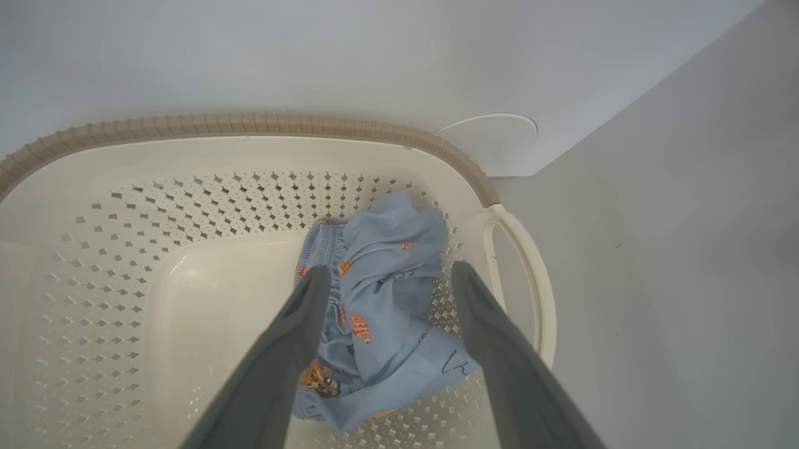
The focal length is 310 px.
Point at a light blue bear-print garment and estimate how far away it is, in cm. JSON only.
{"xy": [395, 359], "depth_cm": 18.4}
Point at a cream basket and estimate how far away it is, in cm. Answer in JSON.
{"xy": [162, 207], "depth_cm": 21.5}
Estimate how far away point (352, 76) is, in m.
0.163
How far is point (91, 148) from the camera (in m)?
0.156
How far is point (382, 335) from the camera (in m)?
0.182
